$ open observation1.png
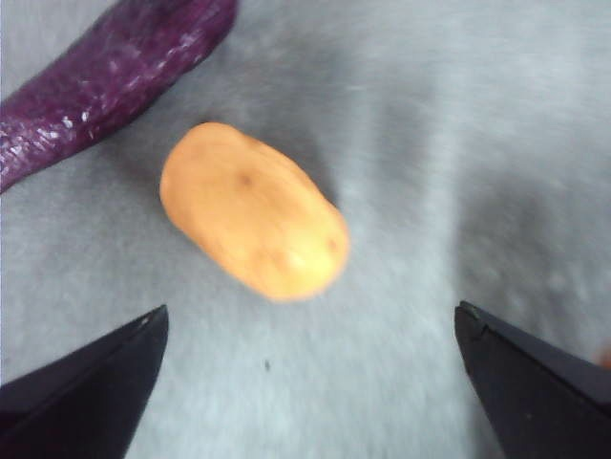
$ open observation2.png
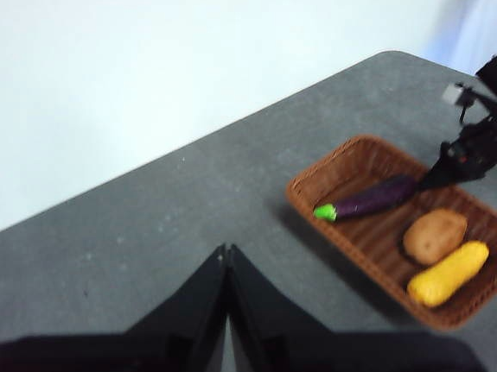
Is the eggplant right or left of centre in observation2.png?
right

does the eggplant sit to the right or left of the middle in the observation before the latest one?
left

